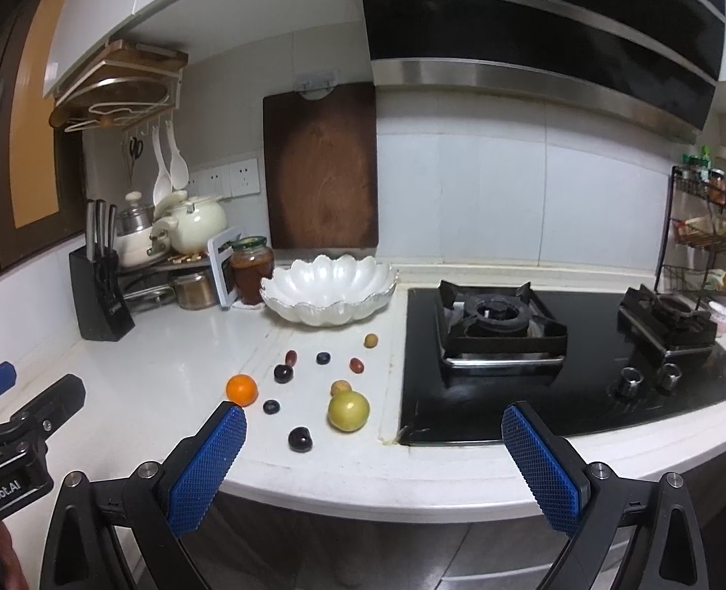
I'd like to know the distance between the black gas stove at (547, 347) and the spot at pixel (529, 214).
39 cm
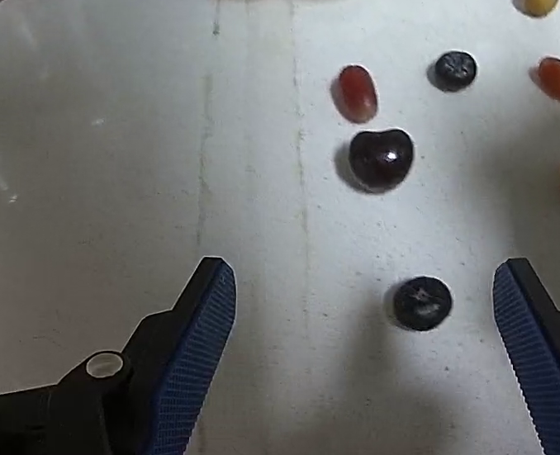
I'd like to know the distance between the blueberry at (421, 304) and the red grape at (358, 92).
11 cm
